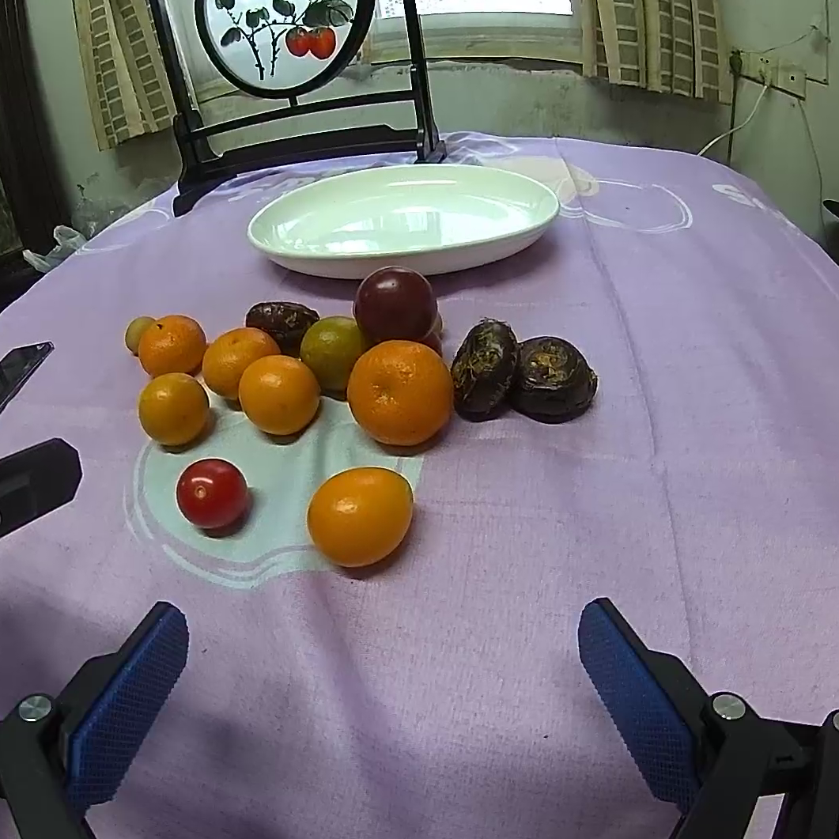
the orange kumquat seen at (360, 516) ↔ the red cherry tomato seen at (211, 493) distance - 6.5 centimeters
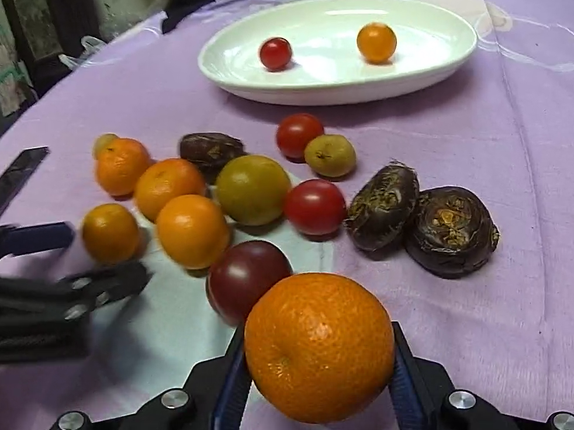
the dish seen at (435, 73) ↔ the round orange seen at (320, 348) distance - 21.1 centimeters
